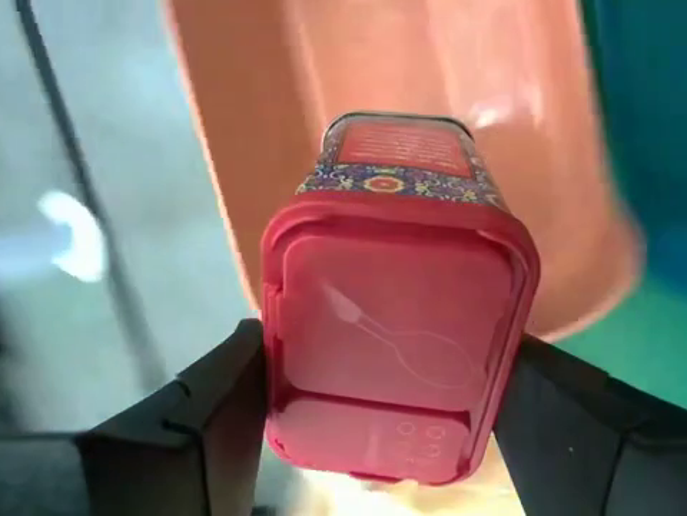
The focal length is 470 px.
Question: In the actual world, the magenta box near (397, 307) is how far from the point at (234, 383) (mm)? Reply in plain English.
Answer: Taking depth into account, the magenta box near (397, 307) and the point at (234, 383) are 28 millimeters apart.

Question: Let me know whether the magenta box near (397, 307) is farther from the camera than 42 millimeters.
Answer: Yep

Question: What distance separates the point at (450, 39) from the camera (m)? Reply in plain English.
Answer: The distance between the lens and the point at (450, 39) is 0.199 meters.

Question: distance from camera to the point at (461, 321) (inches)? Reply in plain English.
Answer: The z-distance from the camera to the point at (461, 321) is 2.9 inches.

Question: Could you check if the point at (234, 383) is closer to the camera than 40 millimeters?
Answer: Nope

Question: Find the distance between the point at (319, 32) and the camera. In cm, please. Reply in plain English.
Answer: The point at (319, 32) has a depth from the camera of 21.7 centimeters.

